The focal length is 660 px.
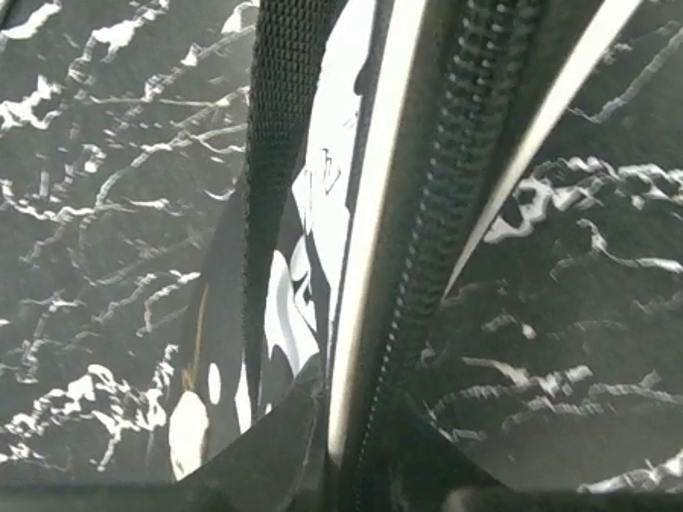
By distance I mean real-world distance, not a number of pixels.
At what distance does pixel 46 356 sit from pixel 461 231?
485 mm

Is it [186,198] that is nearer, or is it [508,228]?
[508,228]

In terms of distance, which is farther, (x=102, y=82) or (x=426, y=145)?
(x=102, y=82)

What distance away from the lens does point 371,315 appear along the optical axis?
7.5 cm

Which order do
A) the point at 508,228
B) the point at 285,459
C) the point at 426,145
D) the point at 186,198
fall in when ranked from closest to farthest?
1. the point at 426,145
2. the point at 285,459
3. the point at 508,228
4. the point at 186,198

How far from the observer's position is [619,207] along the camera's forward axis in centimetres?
30.4

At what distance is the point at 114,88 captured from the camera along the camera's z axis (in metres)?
0.405

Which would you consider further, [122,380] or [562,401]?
[122,380]

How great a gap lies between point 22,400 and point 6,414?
0.026m

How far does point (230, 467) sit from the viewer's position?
0.083m

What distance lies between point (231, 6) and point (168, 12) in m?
0.042

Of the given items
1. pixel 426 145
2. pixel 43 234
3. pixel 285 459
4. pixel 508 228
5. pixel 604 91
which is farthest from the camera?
pixel 43 234

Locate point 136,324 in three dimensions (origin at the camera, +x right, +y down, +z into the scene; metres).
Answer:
(-0.138, 0.047, 0.446)

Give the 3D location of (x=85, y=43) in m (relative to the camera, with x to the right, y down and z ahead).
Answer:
(-0.153, -0.127, 0.406)

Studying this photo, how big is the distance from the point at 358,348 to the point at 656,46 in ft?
0.873

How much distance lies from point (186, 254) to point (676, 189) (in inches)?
10.87

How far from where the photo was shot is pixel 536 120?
6.5 cm

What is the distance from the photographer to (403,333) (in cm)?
7.6

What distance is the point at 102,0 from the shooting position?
394mm

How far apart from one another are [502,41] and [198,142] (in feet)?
1.142

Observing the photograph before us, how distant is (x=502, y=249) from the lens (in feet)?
1.088

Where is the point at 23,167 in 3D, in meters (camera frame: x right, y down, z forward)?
(-0.214, -0.059, 0.452)

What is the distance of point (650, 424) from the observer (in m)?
0.322
